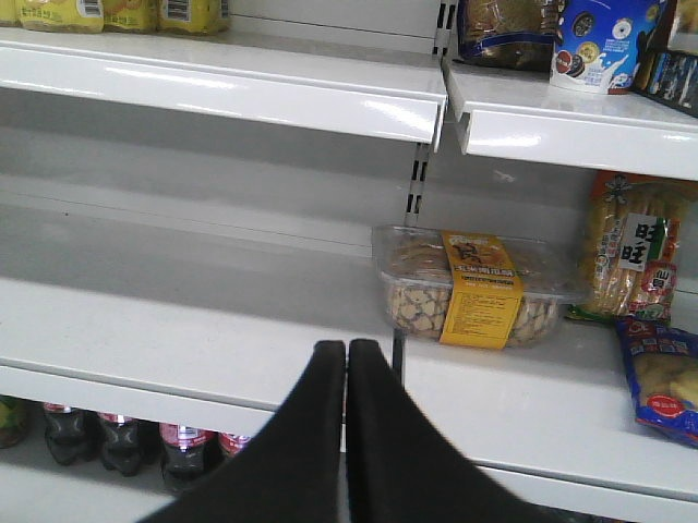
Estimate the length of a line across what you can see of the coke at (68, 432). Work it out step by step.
Actual size ≈ 7.3 cm
Edge pixels: (45, 434), (98, 431)
Apparent size = sqrt((98 - 45)^2 + (434 - 431)^2) = 53 px
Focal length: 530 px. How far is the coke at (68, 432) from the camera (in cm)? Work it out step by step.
Depth = focal length * actual size / apparent size = 530 * 7.3 / 53 = 73.0 cm
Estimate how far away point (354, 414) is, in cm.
9.3
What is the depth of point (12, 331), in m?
0.574
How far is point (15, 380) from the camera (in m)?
0.528
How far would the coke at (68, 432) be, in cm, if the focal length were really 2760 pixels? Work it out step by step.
Depth = focal length * actual size / apparent size = 2760 * 7.3 / 53 = 380.2 cm
